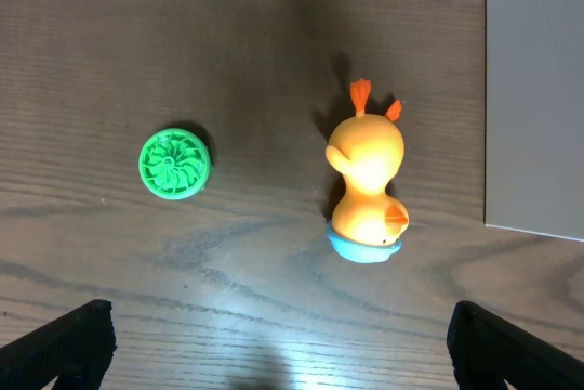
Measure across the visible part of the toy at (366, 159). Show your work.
Real size ≈ 12.3 cm
Opposite edges: (365, 80), (368, 262)
Size in pixels = √((368 − 365)² + (262 − 80)²) = 182 px
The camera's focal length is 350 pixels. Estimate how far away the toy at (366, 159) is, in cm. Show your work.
Depth = focal length × real size ÷ size in pixels = 350 × 12.3 ÷ 182 = 23.7 cm
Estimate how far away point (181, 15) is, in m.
0.28
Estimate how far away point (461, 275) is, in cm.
28.2
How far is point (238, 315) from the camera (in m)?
0.28
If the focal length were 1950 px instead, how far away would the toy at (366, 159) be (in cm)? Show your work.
Depth = focal length × real size ÷ size in pixels = 1950 × 12.3 ÷ 182 = 131.8 cm
